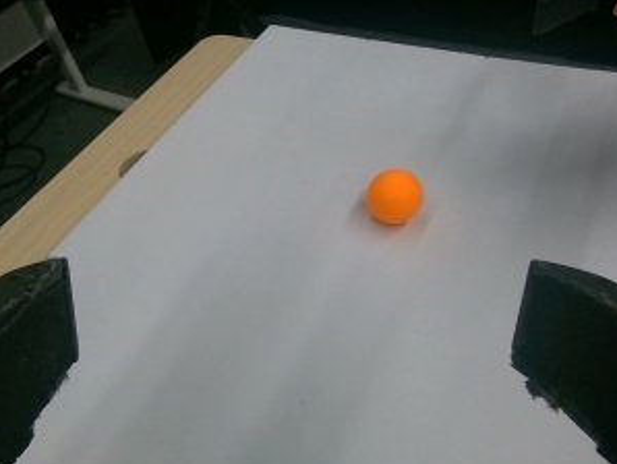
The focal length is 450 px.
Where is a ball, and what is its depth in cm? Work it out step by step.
Position in the image: (396, 195)
Edges: (367, 196), (423, 196)
Span in the image = 423 - 367 = 56 px
Physical span ≈ 3.9 cm
Distance from the camera = focal length · physical span / span in the image = 450 · 3.9 / 56 = 31.3 cm
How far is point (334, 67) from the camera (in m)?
0.475
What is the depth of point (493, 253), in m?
0.316
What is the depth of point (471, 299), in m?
0.298
